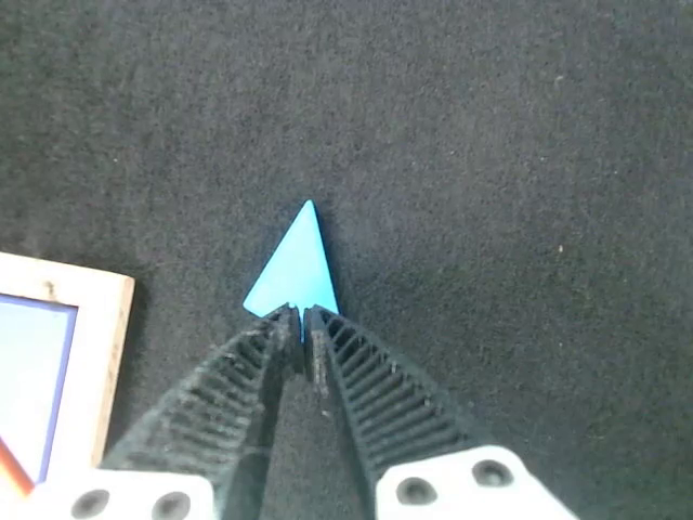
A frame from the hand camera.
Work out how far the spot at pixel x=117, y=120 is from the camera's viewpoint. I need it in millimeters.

141 millimeters

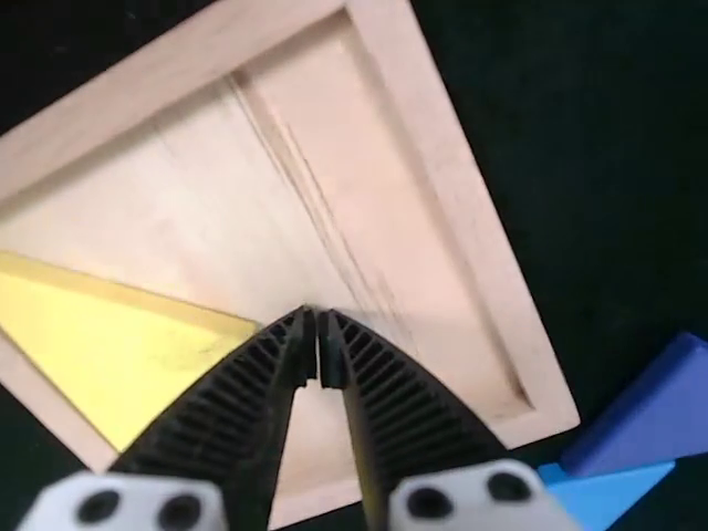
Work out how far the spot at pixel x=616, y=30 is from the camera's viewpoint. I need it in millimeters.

100 millimeters

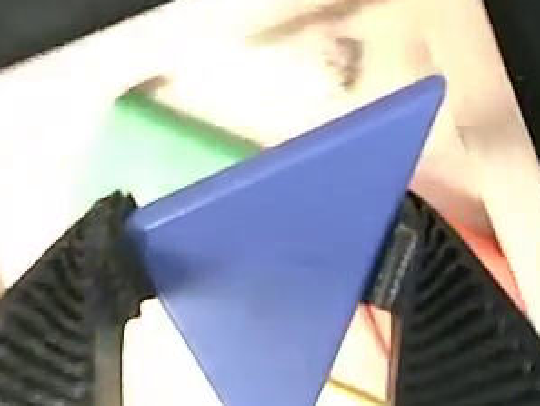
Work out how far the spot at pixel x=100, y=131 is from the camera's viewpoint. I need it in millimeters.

156 millimeters

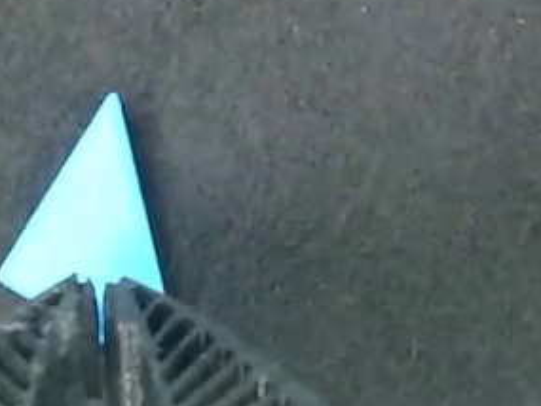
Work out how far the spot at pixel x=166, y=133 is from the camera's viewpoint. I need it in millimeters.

144 millimeters

